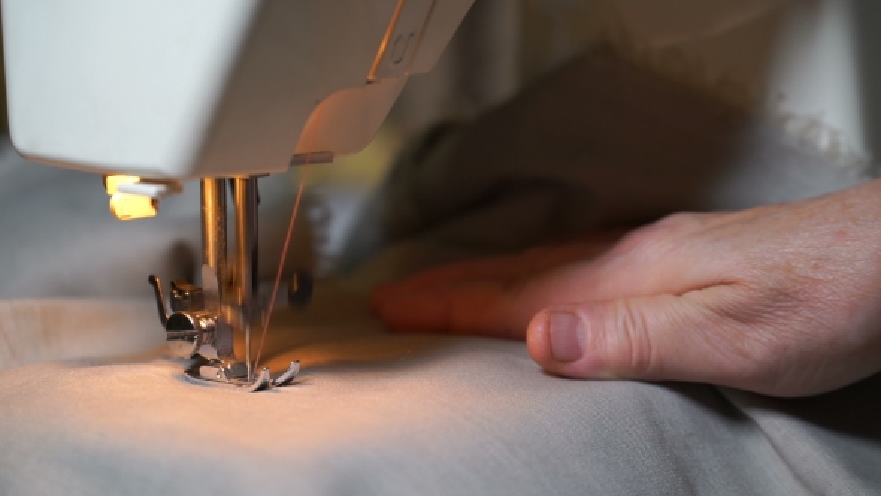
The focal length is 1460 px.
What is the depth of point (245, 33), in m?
0.351
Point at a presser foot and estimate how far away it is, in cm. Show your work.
Position in the image: (242, 380)
Endpoints: (184, 372), (294, 378)
Apparent size = sqrt((294 - 184)^2 + (378 - 372)^2) = 110 px
True size: about 3.1 cm
Distance from the camera = focal length * true size / apparent size = 1460 * 3.1 / 110 = 41.1 cm
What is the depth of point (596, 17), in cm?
61.4
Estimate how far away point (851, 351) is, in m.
0.435
